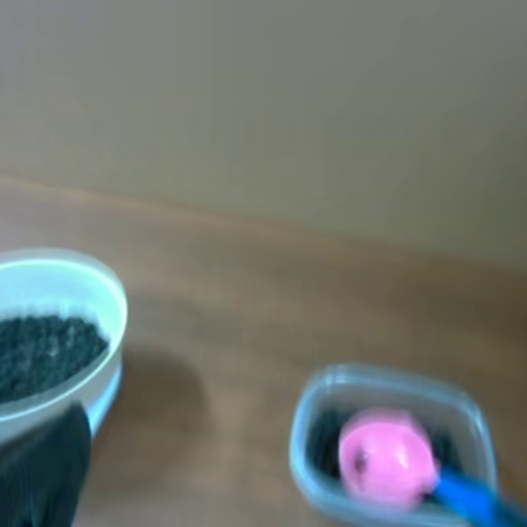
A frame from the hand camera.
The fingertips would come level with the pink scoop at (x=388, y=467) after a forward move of 21.5 cm.
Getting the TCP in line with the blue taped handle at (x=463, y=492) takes 10.1 cm right and 21.9 cm down.
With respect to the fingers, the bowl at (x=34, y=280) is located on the left.
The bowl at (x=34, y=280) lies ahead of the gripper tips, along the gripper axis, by 31.4 cm.
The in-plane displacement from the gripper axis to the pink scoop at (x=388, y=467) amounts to 5.5 cm right and 24.6 cm down.
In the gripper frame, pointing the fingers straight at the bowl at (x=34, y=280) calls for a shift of 26.5 cm left and 12.3 cm down.
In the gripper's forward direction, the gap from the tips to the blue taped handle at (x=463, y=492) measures 16.8 cm.
